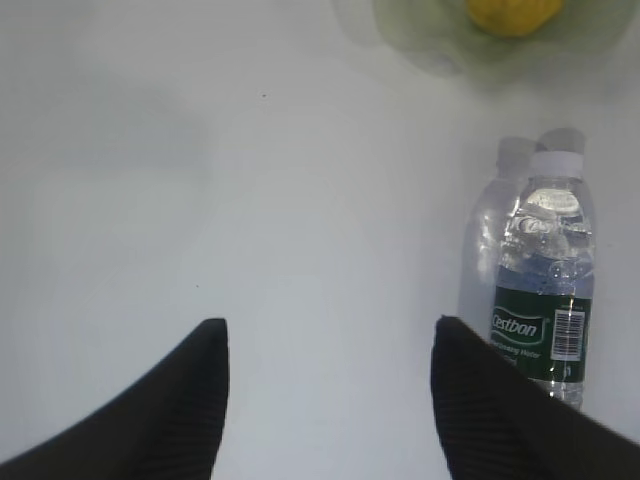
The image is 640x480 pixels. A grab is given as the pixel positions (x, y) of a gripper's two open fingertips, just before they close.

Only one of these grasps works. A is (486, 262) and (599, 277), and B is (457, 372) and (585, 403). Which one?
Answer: A

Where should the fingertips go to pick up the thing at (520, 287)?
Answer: [[484, 263], [601, 277]]

